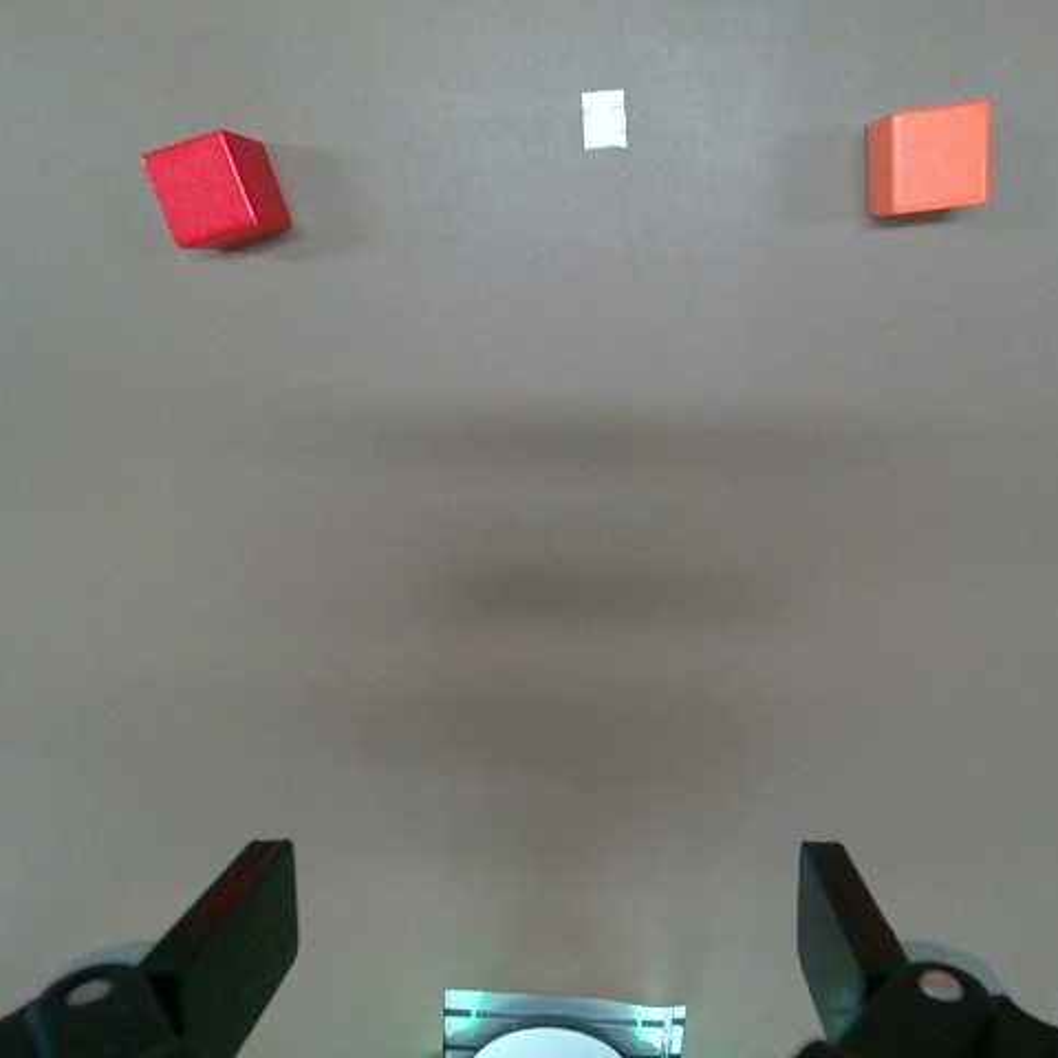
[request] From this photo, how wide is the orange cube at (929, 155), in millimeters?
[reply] 60 mm
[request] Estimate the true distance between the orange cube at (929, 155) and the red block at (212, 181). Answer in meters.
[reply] 0.372 m
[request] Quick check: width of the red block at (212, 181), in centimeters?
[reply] 6.0 cm
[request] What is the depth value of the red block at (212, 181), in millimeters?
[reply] 446 mm
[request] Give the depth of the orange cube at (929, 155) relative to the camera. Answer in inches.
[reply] 17.1 in
